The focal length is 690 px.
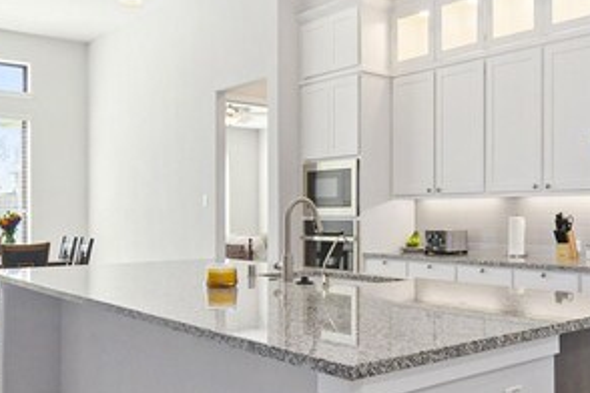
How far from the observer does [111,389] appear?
3271 mm

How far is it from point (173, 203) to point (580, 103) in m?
4.51

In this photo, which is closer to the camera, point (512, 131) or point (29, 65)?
point (512, 131)

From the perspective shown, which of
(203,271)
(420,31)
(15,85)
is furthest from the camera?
(15,85)

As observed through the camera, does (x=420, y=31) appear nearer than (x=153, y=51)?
Yes

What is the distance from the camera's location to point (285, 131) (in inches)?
220

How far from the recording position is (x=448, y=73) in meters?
4.82

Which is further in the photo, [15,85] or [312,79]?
[15,85]

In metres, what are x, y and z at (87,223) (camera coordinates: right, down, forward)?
(-2.66, 0.35, 9.21)

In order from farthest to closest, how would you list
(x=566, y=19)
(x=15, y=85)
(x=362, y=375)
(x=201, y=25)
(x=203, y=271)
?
1. (x=15, y=85)
2. (x=201, y=25)
3. (x=566, y=19)
4. (x=203, y=271)
5. (x=362, y=375)

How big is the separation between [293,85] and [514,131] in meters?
2.00

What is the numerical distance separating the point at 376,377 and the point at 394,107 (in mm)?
4005

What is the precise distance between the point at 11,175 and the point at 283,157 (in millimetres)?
4726

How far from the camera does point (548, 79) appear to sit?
13.7 ft

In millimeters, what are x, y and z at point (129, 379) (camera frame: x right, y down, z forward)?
(-719, 807, 3102)

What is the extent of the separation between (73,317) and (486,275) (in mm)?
2408

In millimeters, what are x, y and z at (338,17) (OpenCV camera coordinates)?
(343, -1384, 5331)

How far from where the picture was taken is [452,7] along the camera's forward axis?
4.87m

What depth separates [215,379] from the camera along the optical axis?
2458 mm

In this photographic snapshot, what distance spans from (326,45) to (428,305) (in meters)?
3.65

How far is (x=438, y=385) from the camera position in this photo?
1.55 m

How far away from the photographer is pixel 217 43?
21.6 ft

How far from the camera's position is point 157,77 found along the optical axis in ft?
25.1
